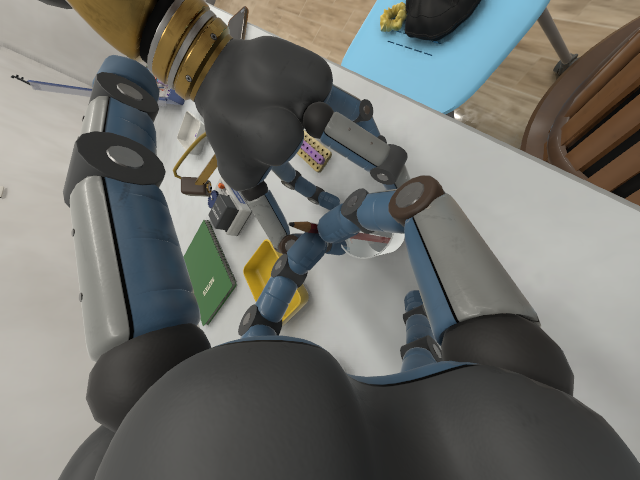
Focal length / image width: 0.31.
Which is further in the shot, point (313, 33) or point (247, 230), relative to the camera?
point (313, 33)

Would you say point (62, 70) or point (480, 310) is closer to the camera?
point (480, 310)

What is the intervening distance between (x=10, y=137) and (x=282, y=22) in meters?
1.889

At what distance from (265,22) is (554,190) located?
8.194ft

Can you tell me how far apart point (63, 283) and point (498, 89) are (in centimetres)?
187.4

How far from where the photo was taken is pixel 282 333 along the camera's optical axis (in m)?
0.378

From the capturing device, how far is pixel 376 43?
67.0cm

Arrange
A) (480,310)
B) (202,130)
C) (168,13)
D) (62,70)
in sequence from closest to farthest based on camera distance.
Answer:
(480,310), (168,13), (202,130), (62,70)

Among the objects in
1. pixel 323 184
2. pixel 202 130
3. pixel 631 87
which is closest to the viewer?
pixel 323 184

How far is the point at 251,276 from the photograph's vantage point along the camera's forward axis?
413mm

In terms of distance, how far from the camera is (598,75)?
0.448m

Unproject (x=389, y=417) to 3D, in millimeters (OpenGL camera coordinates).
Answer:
(13, -33, -41)

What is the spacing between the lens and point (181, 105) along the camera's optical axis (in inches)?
29.90

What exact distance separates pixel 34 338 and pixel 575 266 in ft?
4.343

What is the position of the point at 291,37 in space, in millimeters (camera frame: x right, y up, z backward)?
(-207, 1470, -1628)

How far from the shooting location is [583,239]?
185 mm

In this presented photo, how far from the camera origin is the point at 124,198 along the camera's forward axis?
0.061 meters

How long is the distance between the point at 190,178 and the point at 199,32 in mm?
128

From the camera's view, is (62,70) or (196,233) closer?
(196,233)

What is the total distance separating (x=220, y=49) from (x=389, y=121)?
0.220m

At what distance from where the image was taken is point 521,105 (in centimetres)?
80.4

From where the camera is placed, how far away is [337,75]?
359 millimetres

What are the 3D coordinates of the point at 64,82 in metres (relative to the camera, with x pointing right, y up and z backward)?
(-2.440, 1.504, -2.141)
